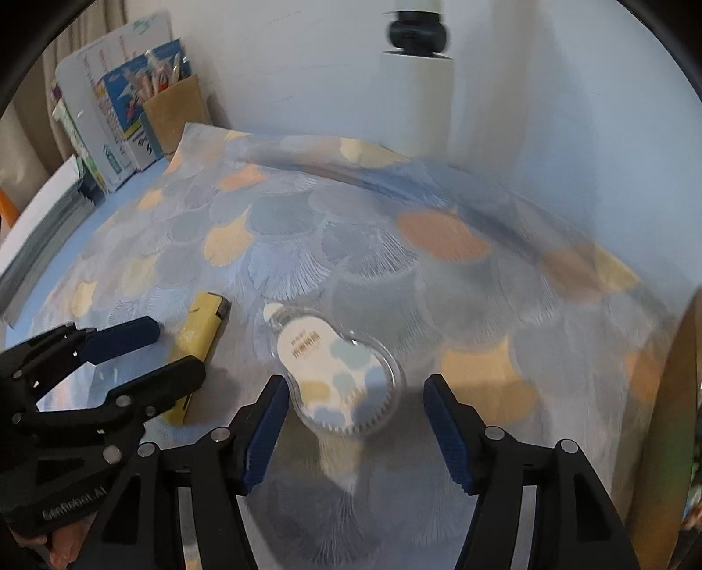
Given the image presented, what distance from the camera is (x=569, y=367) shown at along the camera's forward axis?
4.64 inches

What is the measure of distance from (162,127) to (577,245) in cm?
50.2

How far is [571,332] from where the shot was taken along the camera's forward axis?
4.97 inches

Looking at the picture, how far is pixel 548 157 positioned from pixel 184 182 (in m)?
0.371

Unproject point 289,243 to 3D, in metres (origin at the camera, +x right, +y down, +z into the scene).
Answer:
(-0.038, -0.040, 0.155)

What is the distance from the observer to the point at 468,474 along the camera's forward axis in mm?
62

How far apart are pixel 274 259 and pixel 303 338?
58mm

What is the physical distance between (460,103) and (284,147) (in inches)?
6.01

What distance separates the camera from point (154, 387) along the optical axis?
0.296ft

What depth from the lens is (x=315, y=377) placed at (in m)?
0.111

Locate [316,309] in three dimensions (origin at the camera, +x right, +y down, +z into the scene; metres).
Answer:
(-0.019, 0.000, 0.134)

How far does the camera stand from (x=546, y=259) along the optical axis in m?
0.137

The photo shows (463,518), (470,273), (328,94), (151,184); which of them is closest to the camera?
(463,518)

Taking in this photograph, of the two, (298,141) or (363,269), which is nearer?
(363,269)

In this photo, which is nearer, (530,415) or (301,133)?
(530,415)

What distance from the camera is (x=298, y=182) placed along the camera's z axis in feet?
0.607

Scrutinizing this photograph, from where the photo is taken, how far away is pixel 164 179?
264 millimetres
